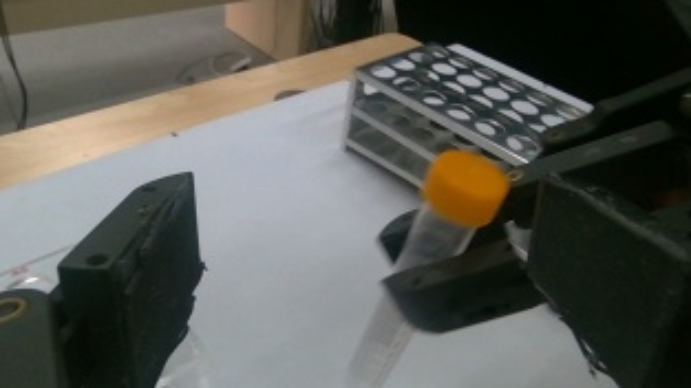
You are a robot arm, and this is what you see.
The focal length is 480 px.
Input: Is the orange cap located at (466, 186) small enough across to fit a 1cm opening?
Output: No
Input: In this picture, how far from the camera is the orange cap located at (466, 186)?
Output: Around 12.3cm
